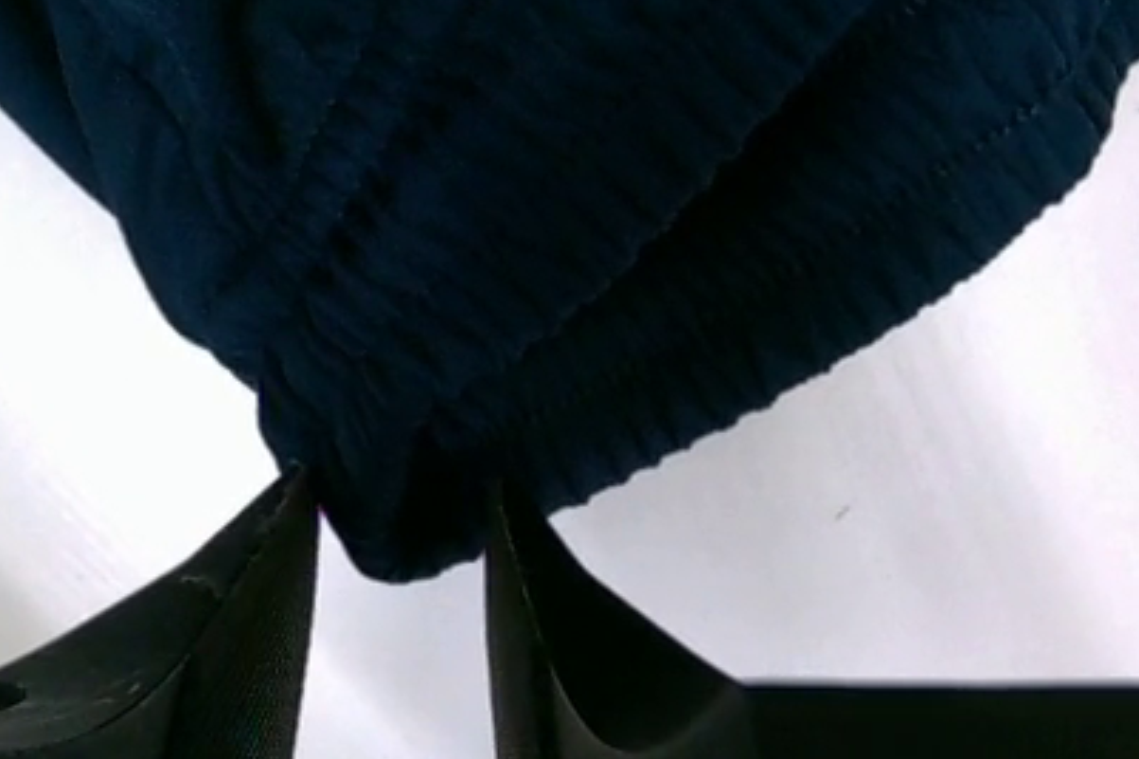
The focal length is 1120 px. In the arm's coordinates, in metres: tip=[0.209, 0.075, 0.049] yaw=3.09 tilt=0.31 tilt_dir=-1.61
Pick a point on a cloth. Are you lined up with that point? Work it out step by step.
Cloth: pixel (526, 75)
Spot straight below the gripper: (399, 493)
Gap right in the picture ≈ 0.015 m
Gap up in the picture ≈ 0.056 m
Picture right, in the arm's axes = (cos(yaw), sin(yaw)) = (cos(3.09), sin(3.09)) = (-0.999, 0.052)
Picture up, in the arm's axes = (-sin(yaw), cos(yaw)) = (-0.052, -0.999)
Move = gap right × picture right + gap up × picture up = 0.015 × (-0.999, 0.052) + 0.056 × (-0.052, -0.999) = (-0.018, -0.055) m
Target = tip + move = (0.209, 0.075) + (-0.018, -0.055) = (0.191, 0.020) m
Length of the move = √((-0.018)² + (-0.055)²) = 0.058 m
Lined up (within 0.02 m)? 0.058 ≥ 0.02, so no
